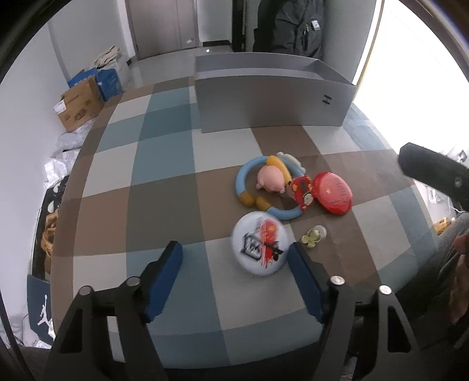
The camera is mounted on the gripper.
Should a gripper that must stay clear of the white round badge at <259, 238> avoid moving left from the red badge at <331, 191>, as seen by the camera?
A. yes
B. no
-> A. yes
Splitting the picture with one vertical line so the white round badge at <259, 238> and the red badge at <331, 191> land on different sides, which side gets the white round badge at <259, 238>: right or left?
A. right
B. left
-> B. left
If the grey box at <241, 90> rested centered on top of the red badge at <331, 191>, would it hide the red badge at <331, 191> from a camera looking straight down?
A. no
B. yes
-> B. yes
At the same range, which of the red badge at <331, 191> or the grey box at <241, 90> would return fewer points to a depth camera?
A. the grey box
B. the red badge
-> B. the red badge
